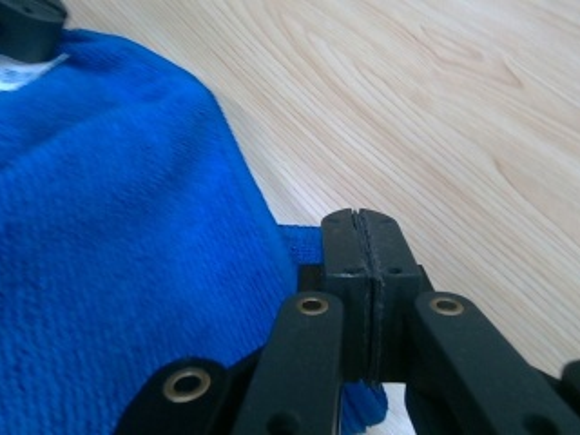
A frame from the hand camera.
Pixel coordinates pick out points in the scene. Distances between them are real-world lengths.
The direct distance between the spot at <352, 390> and the spot at <343, 247> works out to 3.2 centimeters.
The spot at <365, 118> and the spot at <357, 347> differ in depth, and the closer of them is the spot at <357, 347>.
Out of the spot at <145, 260> and the spot at <555, 169>, the one further from the camera is the spot at <555, 169>.
Checking the spot at <343, 247> against the spot at <87, 156>, the farther from the camera turns out to be the spot at <87, 156>.
